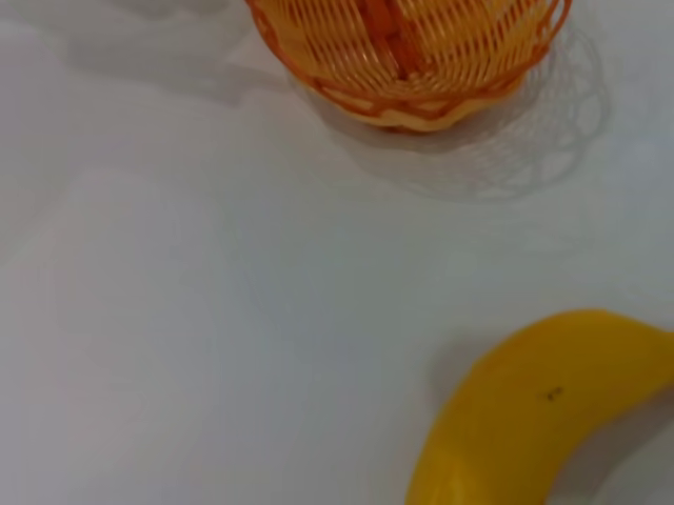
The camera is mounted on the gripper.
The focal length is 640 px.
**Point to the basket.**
(x=407, y=54)

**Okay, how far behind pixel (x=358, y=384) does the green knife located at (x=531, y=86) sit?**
Not in the image

